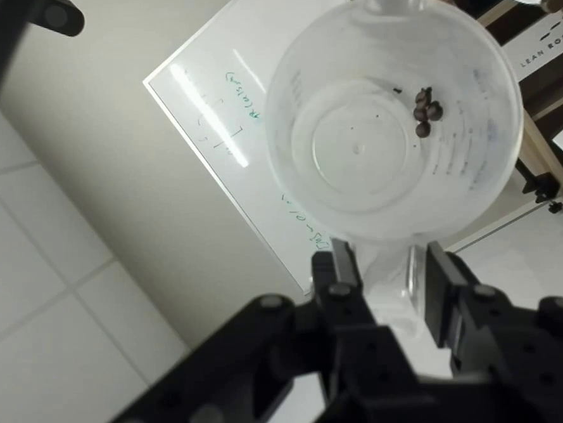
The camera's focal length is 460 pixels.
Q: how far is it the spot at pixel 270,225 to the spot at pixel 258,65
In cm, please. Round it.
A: 92 cm.
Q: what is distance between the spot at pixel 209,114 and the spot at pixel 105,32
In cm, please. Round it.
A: 76 cm.
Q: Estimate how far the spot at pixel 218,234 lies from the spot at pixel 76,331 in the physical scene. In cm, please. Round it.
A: 100 cm.
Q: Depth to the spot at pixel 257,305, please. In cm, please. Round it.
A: 12 cm.
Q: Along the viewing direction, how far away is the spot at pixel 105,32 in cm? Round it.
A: 270 cm.
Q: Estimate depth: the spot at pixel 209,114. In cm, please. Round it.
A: 265 cm.
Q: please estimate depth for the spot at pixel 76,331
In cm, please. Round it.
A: 278 cm.
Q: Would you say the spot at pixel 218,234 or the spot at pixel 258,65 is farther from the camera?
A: The spot at pixel 218,234.
